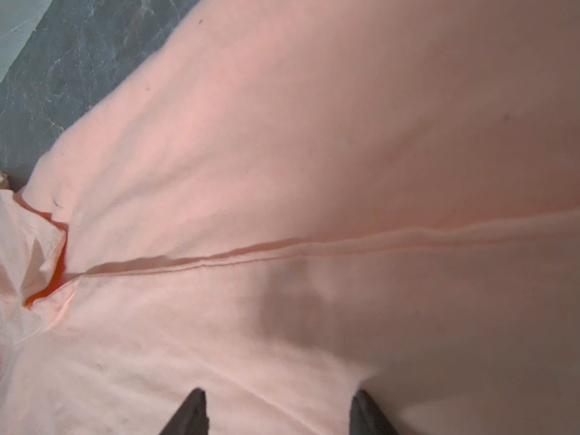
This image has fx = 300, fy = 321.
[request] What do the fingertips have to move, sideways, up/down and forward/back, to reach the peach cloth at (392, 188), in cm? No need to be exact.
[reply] right by 3 / up by 6 / forward by 2
